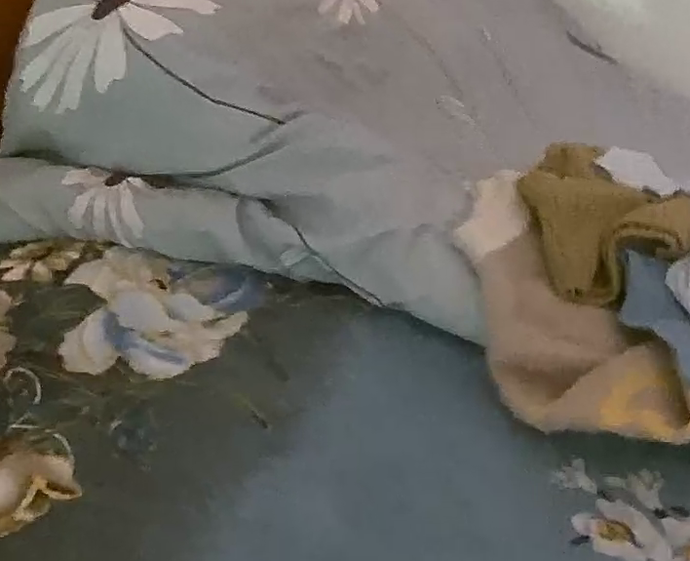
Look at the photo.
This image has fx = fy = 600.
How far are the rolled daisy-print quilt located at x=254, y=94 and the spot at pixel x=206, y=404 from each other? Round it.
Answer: roughly 31 centimeters
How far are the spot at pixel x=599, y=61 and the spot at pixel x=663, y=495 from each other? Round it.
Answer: roughly 122 centimeters
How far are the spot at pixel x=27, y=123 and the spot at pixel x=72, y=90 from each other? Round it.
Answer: roughly 8 centimeters
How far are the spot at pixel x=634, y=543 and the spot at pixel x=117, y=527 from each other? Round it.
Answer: roughly 35 centimeters
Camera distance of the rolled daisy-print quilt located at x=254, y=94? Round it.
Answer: Its depth is about 58 centimeters.
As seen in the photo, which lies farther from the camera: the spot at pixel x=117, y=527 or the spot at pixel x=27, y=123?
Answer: The spot at pixel x=27, y=123 is more distant.
